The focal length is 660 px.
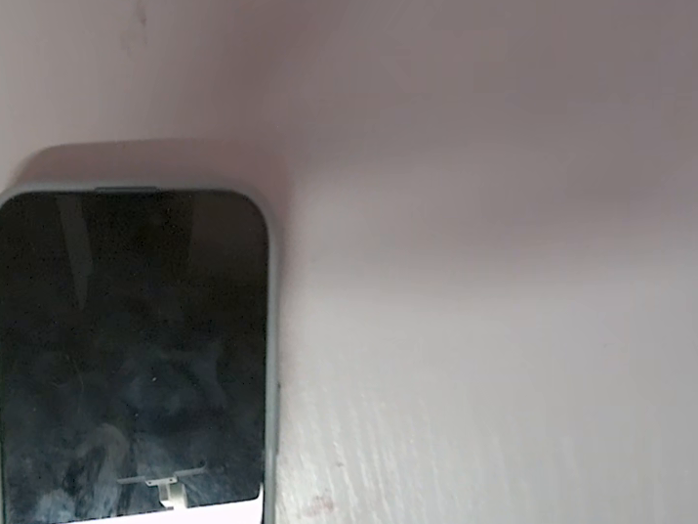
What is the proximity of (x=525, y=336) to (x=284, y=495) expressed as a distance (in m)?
0.07

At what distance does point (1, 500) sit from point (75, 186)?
82 millimetres

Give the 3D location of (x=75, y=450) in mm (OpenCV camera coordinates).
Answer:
(-71, 46, 161)

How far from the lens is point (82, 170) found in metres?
0.16

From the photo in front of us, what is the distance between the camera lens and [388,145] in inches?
6.88

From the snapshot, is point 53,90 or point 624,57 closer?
point 53,90

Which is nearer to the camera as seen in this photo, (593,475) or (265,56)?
(265,56)

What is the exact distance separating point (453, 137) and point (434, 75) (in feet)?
0.05

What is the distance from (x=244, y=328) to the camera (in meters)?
0.16

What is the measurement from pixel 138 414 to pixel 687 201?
143mm

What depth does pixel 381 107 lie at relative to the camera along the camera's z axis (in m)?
0.17

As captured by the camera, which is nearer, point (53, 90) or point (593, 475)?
point (53, 90)

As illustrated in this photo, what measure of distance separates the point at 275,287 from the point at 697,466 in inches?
4.54

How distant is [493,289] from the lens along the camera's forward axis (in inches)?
7.26

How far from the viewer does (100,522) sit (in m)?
0.16

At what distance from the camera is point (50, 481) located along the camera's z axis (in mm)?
160

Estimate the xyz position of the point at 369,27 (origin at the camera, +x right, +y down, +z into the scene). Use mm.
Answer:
(3, -54, 170)

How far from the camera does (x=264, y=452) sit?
0.555 feet

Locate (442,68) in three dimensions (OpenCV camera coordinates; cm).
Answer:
(2.0, -4.4, 17.5)

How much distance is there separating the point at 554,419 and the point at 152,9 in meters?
0.14

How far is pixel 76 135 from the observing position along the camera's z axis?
15.9 centimetres
